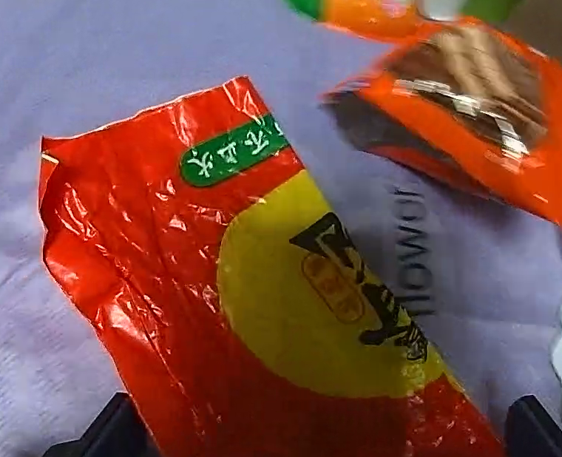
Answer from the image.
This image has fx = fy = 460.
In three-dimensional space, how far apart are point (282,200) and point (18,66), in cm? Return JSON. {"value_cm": 13.7}
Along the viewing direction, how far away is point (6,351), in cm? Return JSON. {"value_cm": 11.2}
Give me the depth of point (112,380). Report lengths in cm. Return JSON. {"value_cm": 11.2}
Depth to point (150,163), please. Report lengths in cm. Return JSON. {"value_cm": 12.8}
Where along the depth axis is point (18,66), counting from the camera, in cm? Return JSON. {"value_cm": 16.6}
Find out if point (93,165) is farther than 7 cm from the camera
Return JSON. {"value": true}
